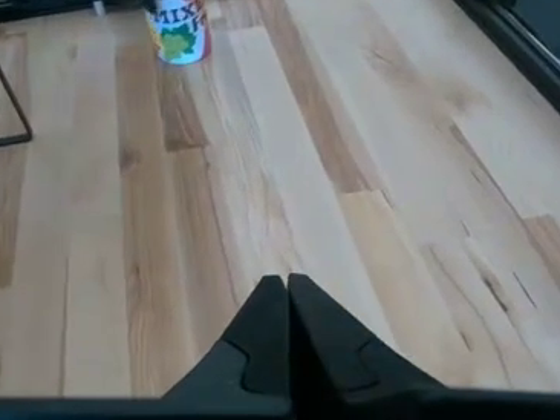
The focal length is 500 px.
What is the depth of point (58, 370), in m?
0.34
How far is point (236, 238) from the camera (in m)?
0.39
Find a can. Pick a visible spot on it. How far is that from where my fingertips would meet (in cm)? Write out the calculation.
Where the fingertips would meet: at (276, 301), depth ~ 10.9 cm
Can: at (178, 20), depth ~ 50.2 cm
Forward = object depth - fingertip depth = 50.2 - 10.9 = 39.3 cm
Right of the fingertips ~ -6.1 cm
Down from the fingertips ~ -21.7 cm
Total distance = sqrt(forward**2 + right**2 + down**2) = sqrt(39.3**2 + (-6.1)**2 + (-21.7)**2) = 45.3 cm
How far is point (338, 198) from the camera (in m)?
0.41
